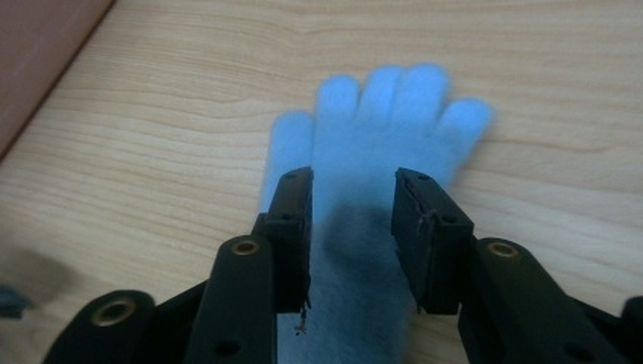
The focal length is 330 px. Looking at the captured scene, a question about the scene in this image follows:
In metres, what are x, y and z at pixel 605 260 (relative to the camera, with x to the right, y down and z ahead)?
(0.094, 0.026, 0.108)

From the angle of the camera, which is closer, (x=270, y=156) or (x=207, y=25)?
(x=270, y=156)

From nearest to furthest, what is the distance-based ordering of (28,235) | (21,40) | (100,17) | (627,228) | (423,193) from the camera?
1. (423,193)
2. (627,228)
3. (28,235)
4. (21,40)
5. (100,17)

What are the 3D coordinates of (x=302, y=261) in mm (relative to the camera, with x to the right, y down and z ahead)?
(-4, 19, 76)

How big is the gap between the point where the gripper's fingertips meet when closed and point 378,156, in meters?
0.021

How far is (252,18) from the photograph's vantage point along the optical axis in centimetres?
19.5

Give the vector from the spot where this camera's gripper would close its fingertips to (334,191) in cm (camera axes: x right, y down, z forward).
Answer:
(-0.4, -0.3, 0.5)

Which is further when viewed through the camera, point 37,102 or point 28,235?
point 37,102

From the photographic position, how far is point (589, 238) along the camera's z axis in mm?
112

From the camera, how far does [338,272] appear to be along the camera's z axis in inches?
3.90

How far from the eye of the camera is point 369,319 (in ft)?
0.303

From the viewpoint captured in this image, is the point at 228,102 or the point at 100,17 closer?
the point at 228,102

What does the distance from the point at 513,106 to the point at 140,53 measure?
210 millimetres

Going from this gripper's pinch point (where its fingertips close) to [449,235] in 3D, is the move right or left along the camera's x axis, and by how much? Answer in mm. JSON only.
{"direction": "right", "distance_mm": 19}

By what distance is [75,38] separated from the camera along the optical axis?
212mm

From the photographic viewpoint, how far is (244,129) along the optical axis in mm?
162

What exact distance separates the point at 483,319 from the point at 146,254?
136mm

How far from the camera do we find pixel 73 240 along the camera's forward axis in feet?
0.511

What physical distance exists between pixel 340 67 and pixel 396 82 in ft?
0.114

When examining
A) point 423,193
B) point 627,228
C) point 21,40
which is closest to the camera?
point 423,193

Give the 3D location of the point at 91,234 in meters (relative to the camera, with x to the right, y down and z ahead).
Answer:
(-0.109, 0.025, 0.155)

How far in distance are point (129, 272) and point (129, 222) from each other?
2.4cm

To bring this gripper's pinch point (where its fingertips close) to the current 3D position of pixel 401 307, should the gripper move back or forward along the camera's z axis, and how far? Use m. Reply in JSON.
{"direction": "back", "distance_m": 0.019}

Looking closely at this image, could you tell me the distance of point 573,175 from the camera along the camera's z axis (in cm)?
12.1

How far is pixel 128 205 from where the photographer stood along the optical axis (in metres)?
0.158

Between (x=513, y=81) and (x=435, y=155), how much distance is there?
0.213 feet

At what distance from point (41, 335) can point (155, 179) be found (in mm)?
79
